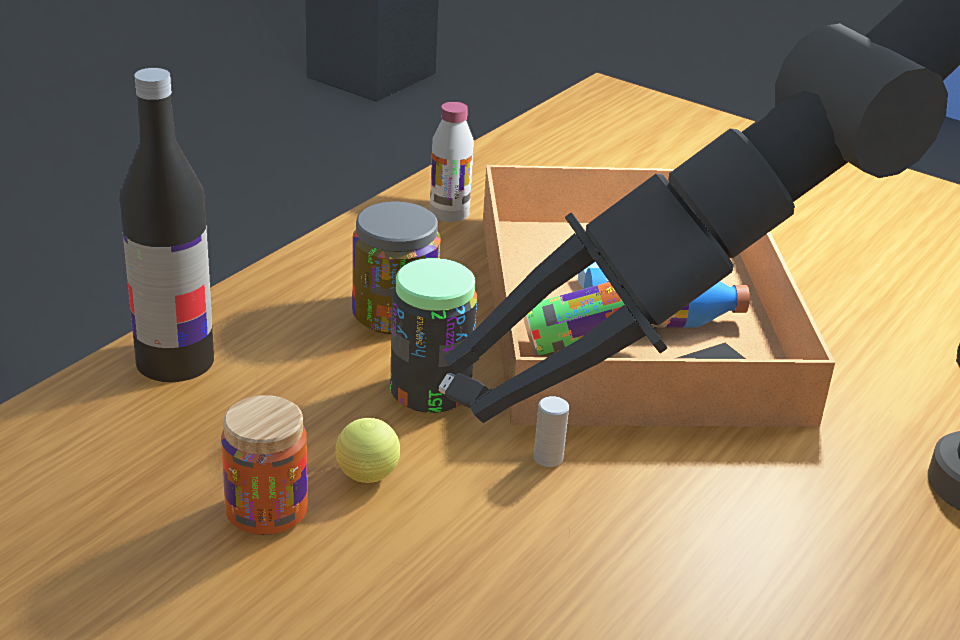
From this vantage point, how far off is the bottle at column 165, row 244? I need it in m.
1.23 metres
Which object has the greater depth, point column 596, row 207 or the jar at column 429, row 330?
Point column 596, row 207
how far point column 808, row 410 from the bottle at column 165, row 244
I need it in m.
0.62 metres
Give me the range from the camera to point column 259, row 66. I need it in m.
3.70 metres
dist the jar at column 429, row 330 to point column 755, row 151? I need it in m.
0.48 metres
Now determine: point column 142, row 268 or point column 816, row 246, which is farther from the camera?
Point column 816, row 246
